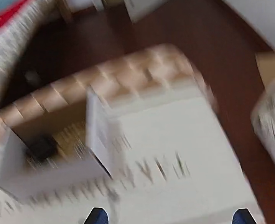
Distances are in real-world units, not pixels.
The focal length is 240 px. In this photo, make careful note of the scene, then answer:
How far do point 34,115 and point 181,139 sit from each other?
250 mm

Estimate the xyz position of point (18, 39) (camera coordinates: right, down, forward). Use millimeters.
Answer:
(-590, -373, 1030)

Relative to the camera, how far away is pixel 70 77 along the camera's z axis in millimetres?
1403

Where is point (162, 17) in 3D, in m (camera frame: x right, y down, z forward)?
(0.161, -0.697, 1.628)

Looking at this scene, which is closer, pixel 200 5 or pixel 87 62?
pixel 87 62

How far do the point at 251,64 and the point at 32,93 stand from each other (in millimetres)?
1288

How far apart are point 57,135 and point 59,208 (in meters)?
0.140

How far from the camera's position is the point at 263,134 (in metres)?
0.614

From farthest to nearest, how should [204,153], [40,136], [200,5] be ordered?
[200,5] → [40,136] → [204,153]

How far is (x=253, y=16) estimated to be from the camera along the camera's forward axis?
112.0 cm

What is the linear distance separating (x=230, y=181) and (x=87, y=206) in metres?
0.204

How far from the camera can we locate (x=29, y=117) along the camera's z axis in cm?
38.5

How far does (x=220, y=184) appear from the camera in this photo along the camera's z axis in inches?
11.21

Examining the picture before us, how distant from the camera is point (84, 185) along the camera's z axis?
338mm

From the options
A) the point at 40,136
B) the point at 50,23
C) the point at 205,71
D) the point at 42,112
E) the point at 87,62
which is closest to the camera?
the point at 42,112

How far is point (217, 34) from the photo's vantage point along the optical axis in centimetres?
131.9

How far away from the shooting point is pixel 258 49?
3.740ft

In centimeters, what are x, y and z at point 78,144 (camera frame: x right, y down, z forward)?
(-10.3, 5.2, 39.8)

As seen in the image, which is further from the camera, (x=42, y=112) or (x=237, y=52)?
(x=237, y=52)

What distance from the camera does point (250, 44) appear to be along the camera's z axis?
1187mm

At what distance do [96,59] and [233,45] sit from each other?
0.816 metres

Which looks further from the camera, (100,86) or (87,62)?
(87,62)

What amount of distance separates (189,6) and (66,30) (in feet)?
3.473
